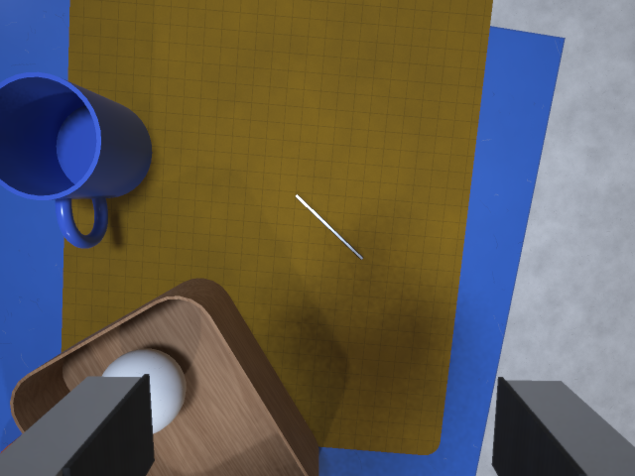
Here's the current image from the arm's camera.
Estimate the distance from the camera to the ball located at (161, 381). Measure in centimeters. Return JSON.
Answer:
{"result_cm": 33.4}
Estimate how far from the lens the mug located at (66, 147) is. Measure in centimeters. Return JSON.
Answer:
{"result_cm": 36.7}
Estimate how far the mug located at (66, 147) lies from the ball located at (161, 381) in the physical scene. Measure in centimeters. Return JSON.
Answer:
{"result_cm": 20.6}
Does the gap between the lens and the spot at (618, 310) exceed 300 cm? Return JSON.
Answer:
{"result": false}
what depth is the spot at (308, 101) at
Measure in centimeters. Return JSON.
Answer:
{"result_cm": 36.6}
